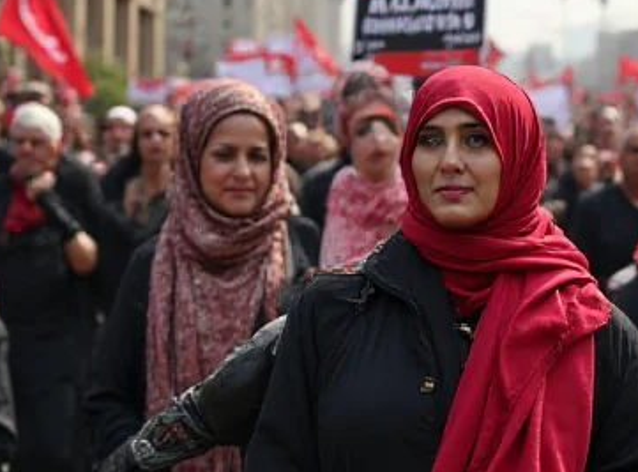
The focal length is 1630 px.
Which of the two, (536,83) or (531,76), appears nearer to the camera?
(536,83)

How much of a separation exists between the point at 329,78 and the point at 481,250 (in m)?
22.5

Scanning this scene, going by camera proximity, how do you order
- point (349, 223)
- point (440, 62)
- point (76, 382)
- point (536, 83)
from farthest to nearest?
point (536, 83) → point (440, 62) → point (76, 382) → point (349, 223)

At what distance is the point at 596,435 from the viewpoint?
113 inches

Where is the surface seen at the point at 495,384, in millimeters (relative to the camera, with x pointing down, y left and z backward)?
(248, -295, -2709)

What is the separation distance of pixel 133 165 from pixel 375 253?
19.8 feet

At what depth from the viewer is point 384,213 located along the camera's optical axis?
241 inches

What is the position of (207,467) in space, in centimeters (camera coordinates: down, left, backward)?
(58, 28, -411)

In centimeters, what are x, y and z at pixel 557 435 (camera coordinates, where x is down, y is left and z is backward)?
(33, -40, -271)

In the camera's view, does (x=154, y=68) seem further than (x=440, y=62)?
Yes

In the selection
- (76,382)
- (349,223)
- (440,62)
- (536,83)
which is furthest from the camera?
(536,83)

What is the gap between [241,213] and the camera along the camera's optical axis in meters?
4.41

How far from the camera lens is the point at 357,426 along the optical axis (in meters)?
2.76

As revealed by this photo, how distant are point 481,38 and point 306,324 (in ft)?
28.4

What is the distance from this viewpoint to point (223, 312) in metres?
4.30

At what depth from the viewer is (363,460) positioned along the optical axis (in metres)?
2.76

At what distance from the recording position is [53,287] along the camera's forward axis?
7.58 meters

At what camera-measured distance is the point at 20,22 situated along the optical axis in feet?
47.0

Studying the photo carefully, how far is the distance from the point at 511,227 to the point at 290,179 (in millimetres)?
4642

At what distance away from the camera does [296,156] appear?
12.0m

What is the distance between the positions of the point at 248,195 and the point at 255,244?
135 millimetres

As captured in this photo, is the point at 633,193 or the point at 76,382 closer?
the point at 76,382

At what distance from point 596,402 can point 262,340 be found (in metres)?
0.70
